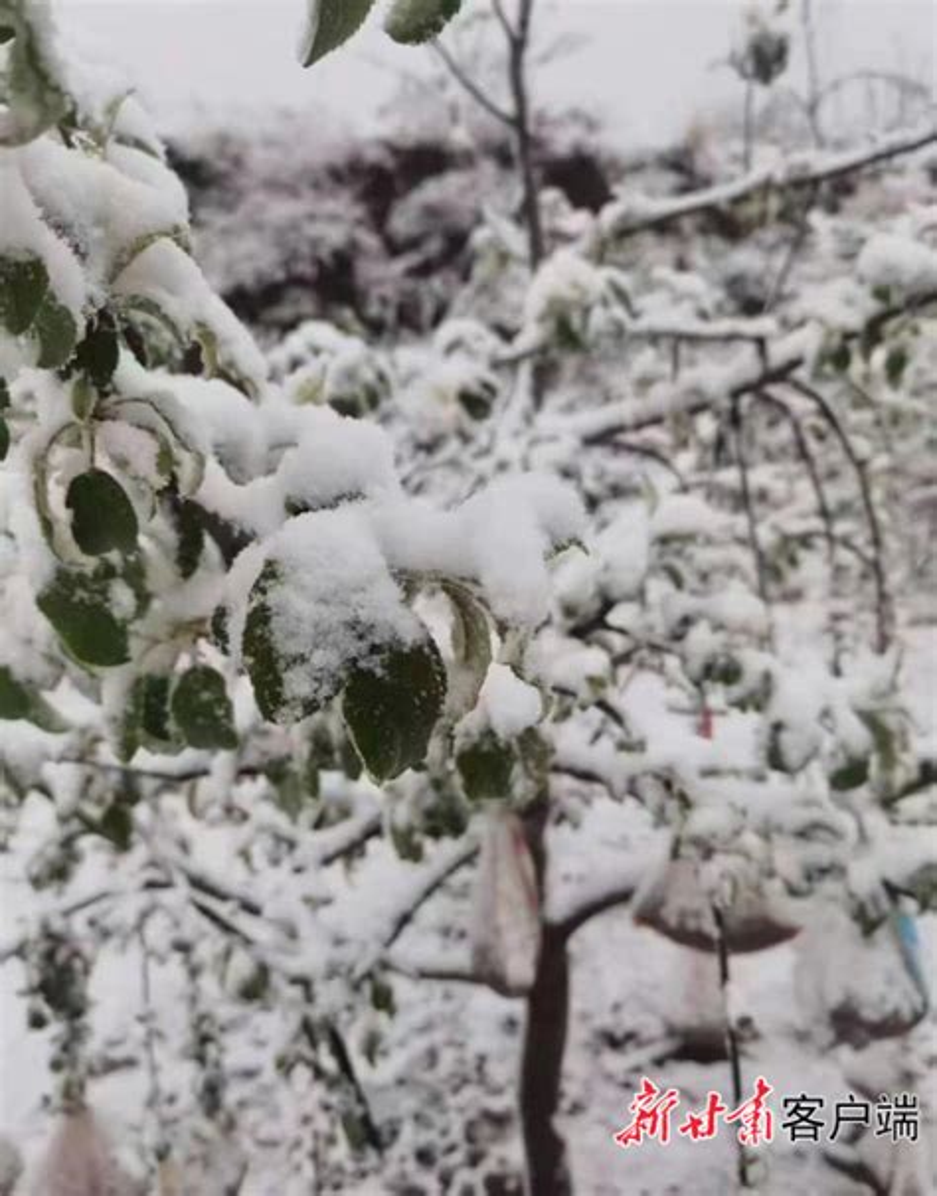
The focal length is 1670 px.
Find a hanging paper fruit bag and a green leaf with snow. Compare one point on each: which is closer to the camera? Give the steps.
Hanging paper fruit bag: at (505, 908), depth ≈ 173.8 cm
Green leaf with snow: at (277, 659), depth ≈ 68.1 cm
Compare the depths: 68.1 < 173.8
Closer to the camera: green leaf with snow
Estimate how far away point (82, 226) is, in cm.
71.3
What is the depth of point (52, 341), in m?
0.698
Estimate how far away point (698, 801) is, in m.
1.345
